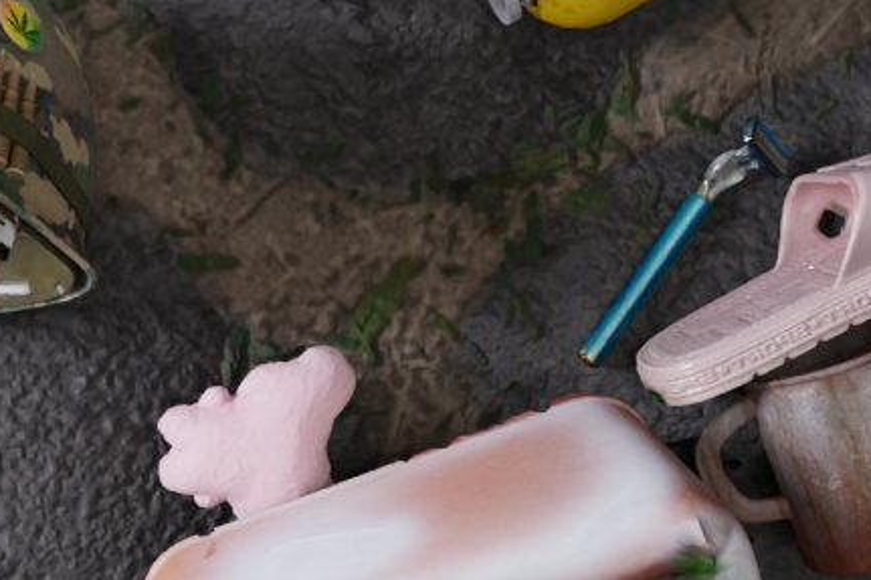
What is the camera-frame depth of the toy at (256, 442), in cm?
88.6
